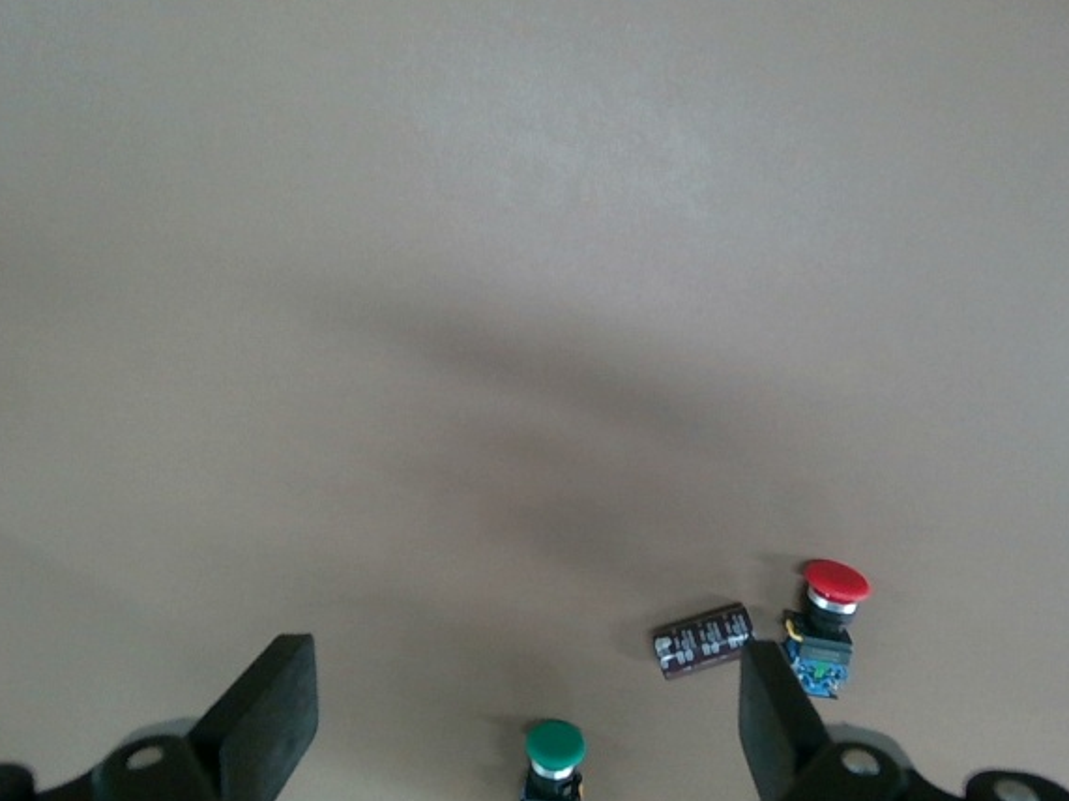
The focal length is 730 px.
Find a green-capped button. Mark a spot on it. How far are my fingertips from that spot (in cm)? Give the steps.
Where the fingertips would meet: at (535, 657), depth ≈ 16.4 cm
Green-capped button: at (555, 745), depth ≈ 46.1 cm
Ahead = object depth − fingertip depth = 46.1 − 16.4 = 29.7 cm
Right of the fingertips ≈ -0.7 cm
Down from the fingertips ≈ 16.5 cm
Total distance = √(ahead² + right² + down²) = √(29.7² + (-0.7)² + 16.5²) = 34.0 cm
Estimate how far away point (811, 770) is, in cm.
10.5
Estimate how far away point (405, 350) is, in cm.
43.3
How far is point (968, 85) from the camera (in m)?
0.40
